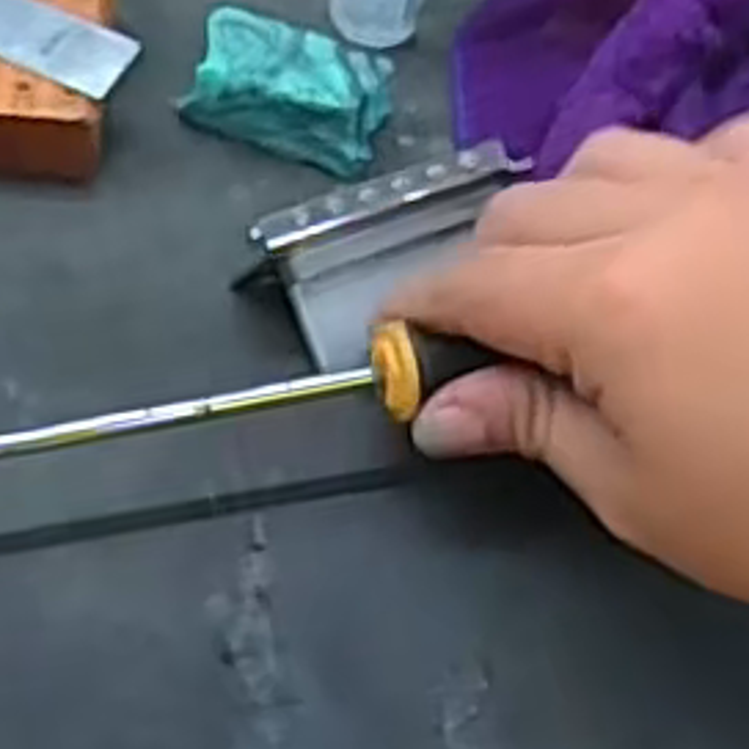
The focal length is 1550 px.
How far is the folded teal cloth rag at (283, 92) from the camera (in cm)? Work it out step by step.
Edges: (197, 60), (386, 125)
True size ≈ 6.0 cm
Size in pixels = √((386 - 197)² + (125 - 60)²) = 200 px
Depth = focal length × true size / size in pixels = 1550 × 6.0 / 200 = 46.5 cm
